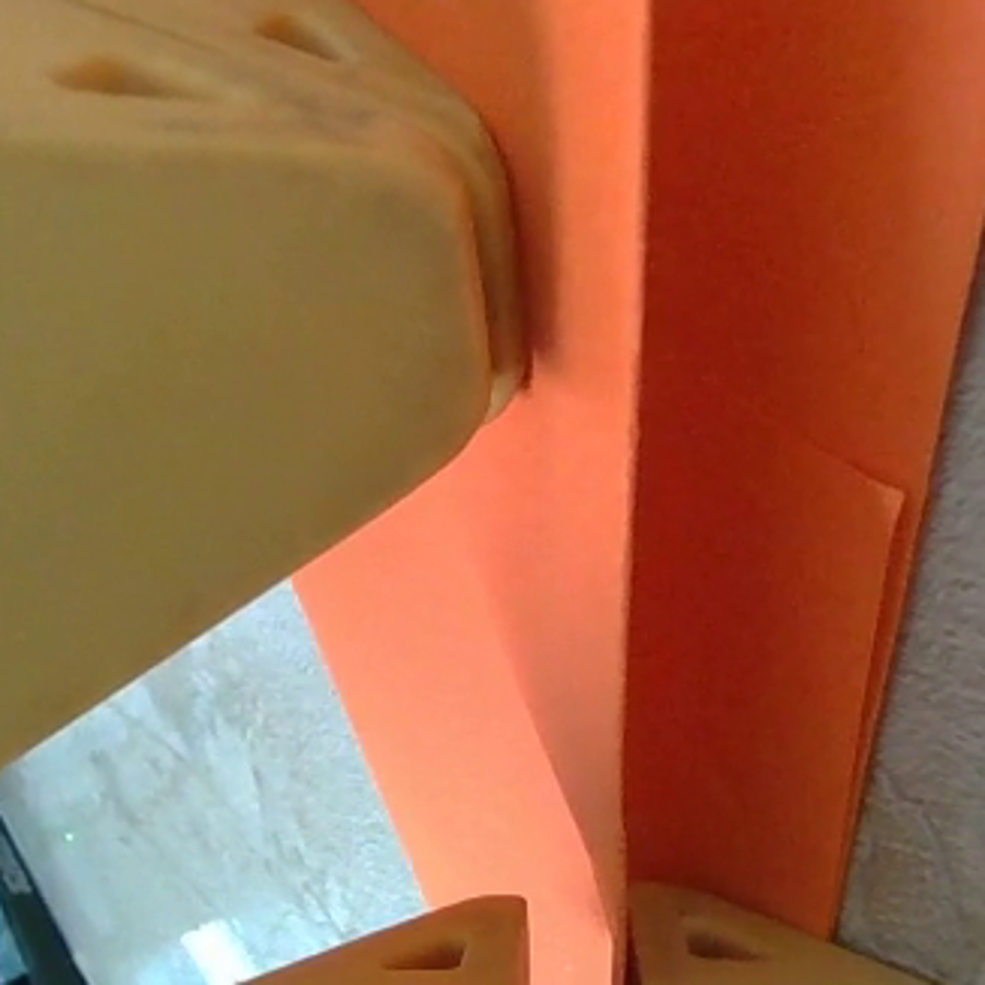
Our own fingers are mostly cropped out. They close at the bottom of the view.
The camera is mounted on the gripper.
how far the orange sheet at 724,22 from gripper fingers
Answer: 6.9 centimeters, roughly.
